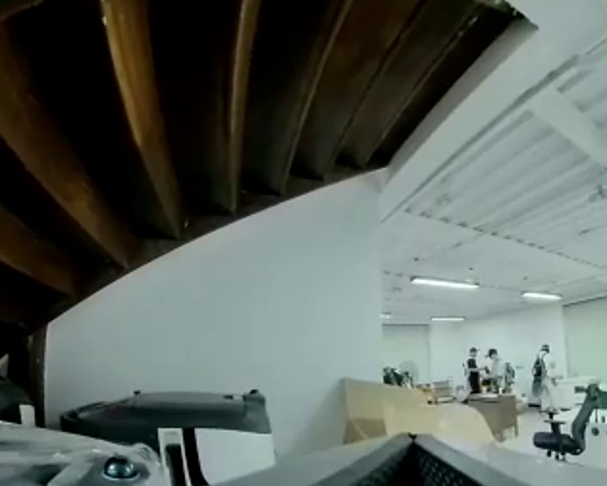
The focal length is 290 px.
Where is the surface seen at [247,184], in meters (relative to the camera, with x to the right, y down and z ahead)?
(-0.283, -0.293, 1.528)

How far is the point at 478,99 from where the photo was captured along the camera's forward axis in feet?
3.636

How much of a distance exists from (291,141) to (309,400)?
1.217 metres

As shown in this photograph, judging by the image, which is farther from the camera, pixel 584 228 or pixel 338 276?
pixel 584 228

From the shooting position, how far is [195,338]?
136.2 centimetres

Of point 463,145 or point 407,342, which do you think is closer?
point 463,145

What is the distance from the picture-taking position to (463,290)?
409.5 centimetres

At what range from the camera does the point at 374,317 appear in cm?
163.2

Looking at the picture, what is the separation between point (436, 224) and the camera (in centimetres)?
266.0

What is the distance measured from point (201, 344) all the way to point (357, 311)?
83.5cm

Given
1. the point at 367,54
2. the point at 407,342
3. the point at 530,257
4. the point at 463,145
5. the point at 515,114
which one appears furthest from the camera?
the point at 407,342

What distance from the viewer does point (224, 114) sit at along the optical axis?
0.898m

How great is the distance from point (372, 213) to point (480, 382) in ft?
13.759

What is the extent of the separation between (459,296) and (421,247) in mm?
1767

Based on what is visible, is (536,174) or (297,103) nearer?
(297,103)

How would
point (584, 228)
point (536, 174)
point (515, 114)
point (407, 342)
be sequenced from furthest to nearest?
point (407, 342), point (584, 228), point (536, 174), point (515, 114)

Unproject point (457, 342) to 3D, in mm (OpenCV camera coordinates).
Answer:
(2892, 1895, 4787)

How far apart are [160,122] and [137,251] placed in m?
0.693

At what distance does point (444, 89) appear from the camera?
1308mm

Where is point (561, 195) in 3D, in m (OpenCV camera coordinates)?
(2.125, -0.512, 1.844)

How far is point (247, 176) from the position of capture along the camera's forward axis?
147.1 cm

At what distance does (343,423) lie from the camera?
1370 mm

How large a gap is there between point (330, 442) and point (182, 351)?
2.849ft
